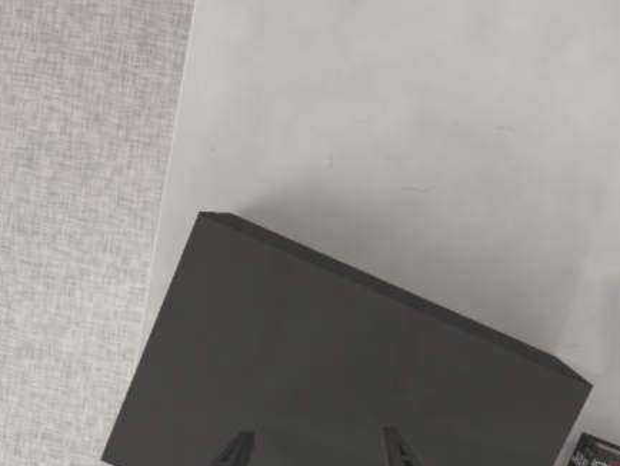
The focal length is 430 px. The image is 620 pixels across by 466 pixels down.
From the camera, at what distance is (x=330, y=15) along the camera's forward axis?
0.19 m

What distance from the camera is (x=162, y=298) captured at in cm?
20.6

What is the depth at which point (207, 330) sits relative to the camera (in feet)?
0.54

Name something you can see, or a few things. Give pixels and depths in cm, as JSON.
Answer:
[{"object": "box", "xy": [335, 400], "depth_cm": 15.8}]

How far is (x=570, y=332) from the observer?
176 mm

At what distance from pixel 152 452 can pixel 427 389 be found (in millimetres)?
109

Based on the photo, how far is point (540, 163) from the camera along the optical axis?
0.579 feet

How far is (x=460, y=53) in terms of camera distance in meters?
0.18

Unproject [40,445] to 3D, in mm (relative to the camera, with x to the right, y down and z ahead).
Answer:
(-648, 520, 1111)

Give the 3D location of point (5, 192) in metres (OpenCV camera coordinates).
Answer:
(-0.704, -0.092, 1.103)

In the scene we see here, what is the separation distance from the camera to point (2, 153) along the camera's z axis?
1.10m

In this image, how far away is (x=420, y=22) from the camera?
7.21 inches
